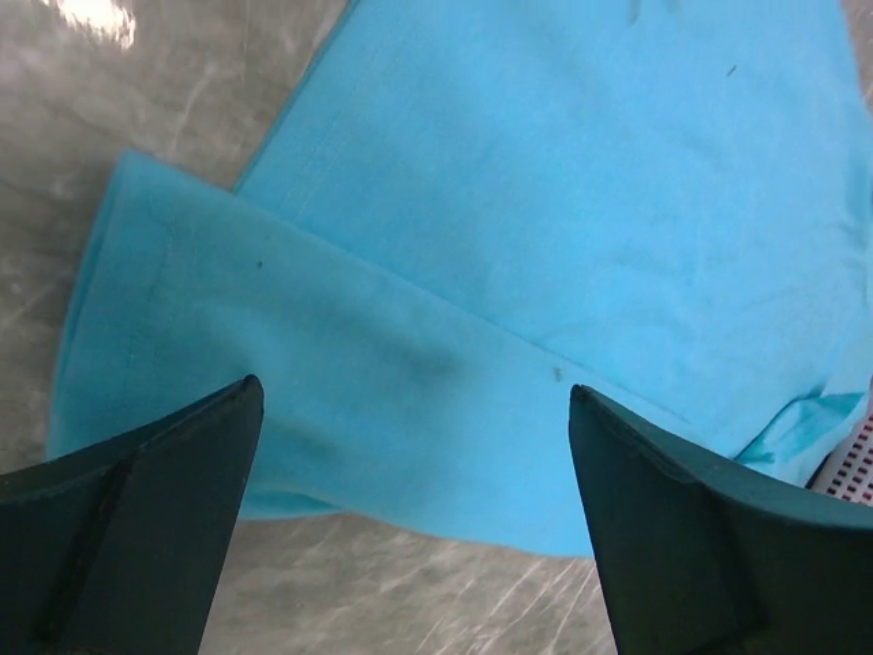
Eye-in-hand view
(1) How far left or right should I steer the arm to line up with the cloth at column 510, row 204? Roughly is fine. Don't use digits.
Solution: right by thirty-three millimetres
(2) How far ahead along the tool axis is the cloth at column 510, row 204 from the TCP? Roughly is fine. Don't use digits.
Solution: eighty-three millimetres
